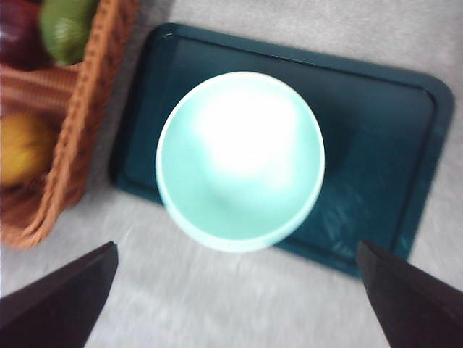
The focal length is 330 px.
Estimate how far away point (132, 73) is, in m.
0.318
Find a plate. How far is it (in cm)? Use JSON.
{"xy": [384, 145], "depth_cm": 25.4}
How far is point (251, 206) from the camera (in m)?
0.258
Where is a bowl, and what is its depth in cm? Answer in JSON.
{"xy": [239, 159], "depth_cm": 27.6}
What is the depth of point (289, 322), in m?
0.268
